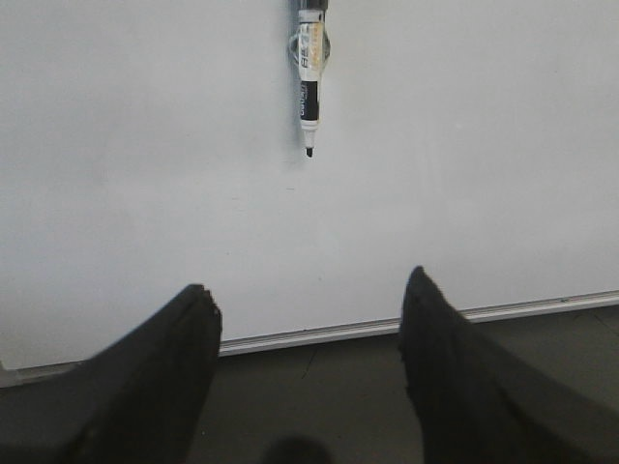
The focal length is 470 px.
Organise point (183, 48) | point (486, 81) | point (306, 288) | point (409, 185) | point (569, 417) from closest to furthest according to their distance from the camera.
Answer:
1. point (569, 417)
2. point (183, 48)
3. point (486, 81)
4. point (409, 185)
5. point (306, 288)

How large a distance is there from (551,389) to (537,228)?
410 mm

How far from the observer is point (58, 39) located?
1.081 ft

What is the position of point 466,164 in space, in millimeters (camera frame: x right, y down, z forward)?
(134, -39, 408)

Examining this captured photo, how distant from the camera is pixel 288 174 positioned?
396 mm

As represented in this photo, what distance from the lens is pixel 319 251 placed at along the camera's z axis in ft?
1.42

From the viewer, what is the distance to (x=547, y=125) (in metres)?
0.40

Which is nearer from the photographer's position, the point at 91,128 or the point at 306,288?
the point at 91,128

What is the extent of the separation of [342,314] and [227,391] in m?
0.13

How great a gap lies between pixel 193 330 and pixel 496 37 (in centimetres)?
34.5

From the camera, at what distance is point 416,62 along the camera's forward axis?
364 millimetres

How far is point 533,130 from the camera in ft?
1.31

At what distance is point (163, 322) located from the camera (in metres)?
0.10

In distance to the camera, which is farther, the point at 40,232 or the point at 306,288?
the point at 306,288

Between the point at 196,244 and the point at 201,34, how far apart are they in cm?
17.4

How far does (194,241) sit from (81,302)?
0.392 ft

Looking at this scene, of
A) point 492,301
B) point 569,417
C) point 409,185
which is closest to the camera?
point 569,417

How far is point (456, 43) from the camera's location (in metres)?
0.36

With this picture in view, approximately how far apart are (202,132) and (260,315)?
187 mm

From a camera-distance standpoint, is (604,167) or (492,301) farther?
(492,301)

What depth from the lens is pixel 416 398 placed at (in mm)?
107

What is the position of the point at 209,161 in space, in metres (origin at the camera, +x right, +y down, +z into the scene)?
(-0.082, -0.039, 0.383)

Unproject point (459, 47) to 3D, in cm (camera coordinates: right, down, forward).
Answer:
(11.3, -12.3, 36.2)
